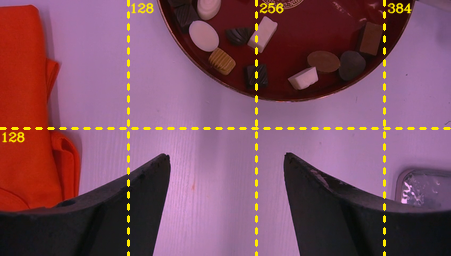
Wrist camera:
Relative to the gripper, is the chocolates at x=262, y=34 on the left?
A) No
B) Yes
A)
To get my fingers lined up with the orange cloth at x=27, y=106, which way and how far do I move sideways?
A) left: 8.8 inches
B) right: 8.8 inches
A)
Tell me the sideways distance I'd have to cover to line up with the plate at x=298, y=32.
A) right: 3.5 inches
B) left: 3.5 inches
A)
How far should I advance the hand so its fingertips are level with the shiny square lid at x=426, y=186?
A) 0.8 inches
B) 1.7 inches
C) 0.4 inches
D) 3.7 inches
B)
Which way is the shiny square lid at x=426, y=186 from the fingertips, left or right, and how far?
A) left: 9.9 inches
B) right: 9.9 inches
B)
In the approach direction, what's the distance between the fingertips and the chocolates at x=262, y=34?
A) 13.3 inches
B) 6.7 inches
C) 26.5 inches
B)
